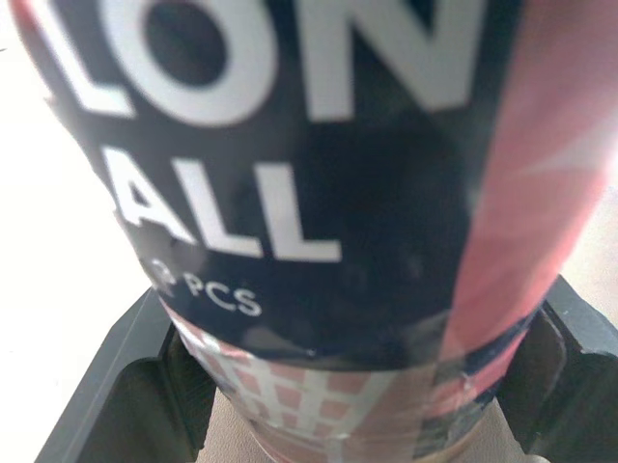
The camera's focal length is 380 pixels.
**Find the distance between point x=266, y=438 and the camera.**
6.8 cm

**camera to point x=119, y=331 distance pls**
6.1 cm

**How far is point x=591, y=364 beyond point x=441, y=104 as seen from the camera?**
2.0 cm

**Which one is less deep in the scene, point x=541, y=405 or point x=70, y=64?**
point x=70, y=64

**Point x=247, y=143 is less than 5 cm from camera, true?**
yes

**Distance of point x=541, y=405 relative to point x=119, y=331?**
7.1 cm

